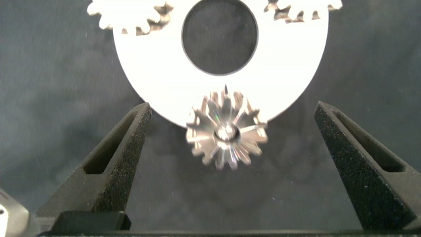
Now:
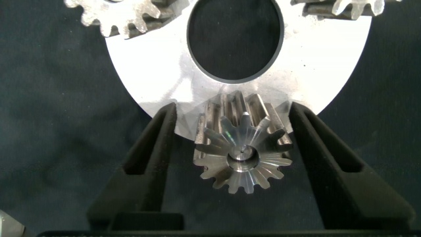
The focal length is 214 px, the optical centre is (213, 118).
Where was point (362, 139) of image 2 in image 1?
hidden
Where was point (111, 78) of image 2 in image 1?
[118, 73]
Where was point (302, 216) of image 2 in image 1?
[286, 202]
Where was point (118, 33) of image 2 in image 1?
[127, 33]
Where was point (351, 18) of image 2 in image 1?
[304, 21]
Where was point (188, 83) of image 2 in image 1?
[182, 76]
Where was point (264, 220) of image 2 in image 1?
[252, 205]
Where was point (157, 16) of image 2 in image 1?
[157, 21]
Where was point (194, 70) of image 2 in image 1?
[187, 65]
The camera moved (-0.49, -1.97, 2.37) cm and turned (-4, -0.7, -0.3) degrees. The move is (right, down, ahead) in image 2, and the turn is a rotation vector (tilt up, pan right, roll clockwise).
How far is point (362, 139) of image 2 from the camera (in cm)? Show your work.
In image 1: hidden, so can't triangulate
Depth ≈ 14.9 cm
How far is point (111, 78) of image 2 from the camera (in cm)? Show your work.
In image 1: (118, 73)
Lens distortion: small
Corrected for the turn = (118, 73) rotated by (4, 0.7, 0.3) degrees = (120, 57)
Parallax in y = 57 − 78 = -21 px
Pixels from centre = 57 − 118 = -61 px
Depth = (focal length × move down − pixels from centre × move ahead) ÷ parallax = (214 × (-1.97) − (-61) × 2.37) ÷ (-21) = (-421.58 − (-144.57)) ÷ (-21) = -277.01 ÷ (-21) = 13.2 cm
